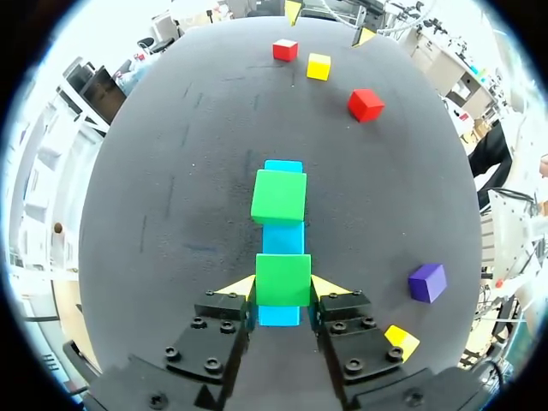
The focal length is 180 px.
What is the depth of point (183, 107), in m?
0.20
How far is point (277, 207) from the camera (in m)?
0.10
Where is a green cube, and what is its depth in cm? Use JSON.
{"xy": [283, 280], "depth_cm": 9.8}
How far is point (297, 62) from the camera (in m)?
0.22
